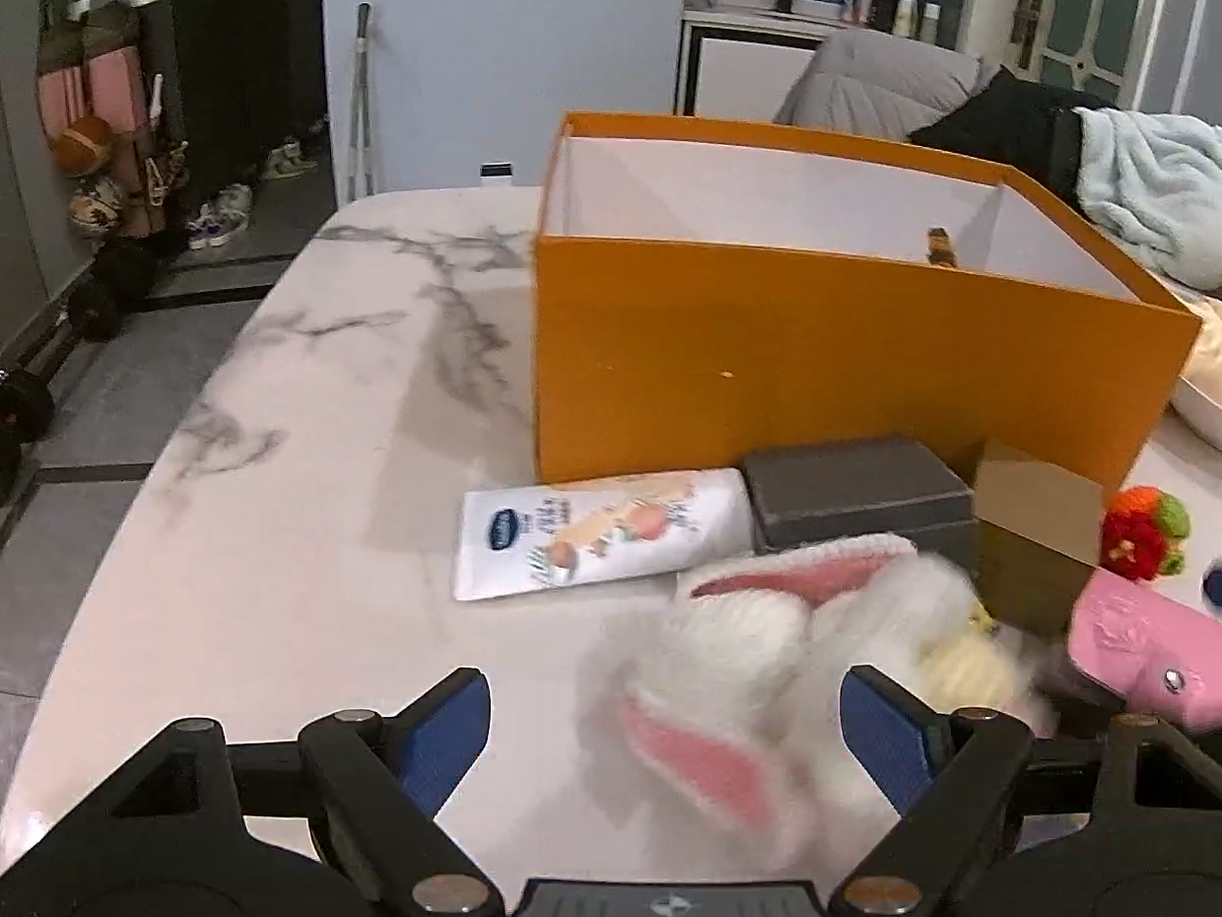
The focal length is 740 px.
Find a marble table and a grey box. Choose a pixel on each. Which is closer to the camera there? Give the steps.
Marble table: pixel (274, 475), depth ≈ 30.3 cm
Grey box: pixel (855, 494), depth ≈ 24.4 cm
Compare the depths: 24.4 < 30.3
Answer: grey box
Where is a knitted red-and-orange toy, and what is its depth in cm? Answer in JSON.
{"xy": [1146, 529], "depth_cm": 27.1}
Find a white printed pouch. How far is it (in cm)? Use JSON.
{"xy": [599, 529], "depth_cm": 26.9}
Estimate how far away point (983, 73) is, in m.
0.847
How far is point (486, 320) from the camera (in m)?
0.415
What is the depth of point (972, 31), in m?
1.573
